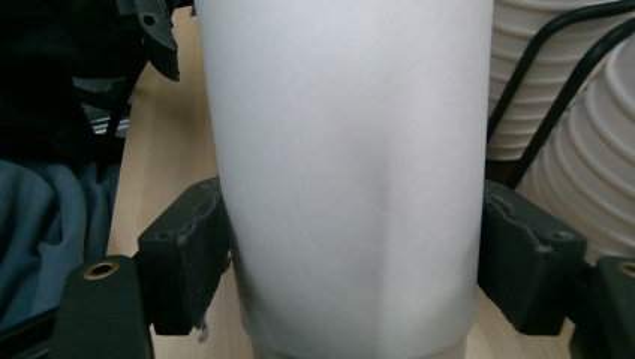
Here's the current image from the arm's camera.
Query: Let me know the depth of point (x=129, y=202).
Result: 26.8 centimetres.
Query: Please give distance of point (x=171, y=160) from point (x=261, y=202).
Result: 25.2 centimetres.
Query: How far back from the lens is point (x=171, y=160)?
Result: 29.0 centimetres.
